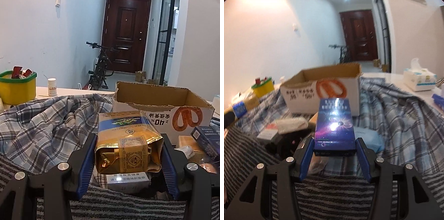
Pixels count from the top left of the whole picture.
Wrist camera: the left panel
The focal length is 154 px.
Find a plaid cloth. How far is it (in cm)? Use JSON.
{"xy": [40, 126], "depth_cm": 28.1}
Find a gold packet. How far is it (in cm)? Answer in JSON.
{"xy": [128, 143], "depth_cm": 9.9}
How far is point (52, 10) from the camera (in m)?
1.029
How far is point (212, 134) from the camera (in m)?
0.244
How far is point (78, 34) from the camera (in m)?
1.893
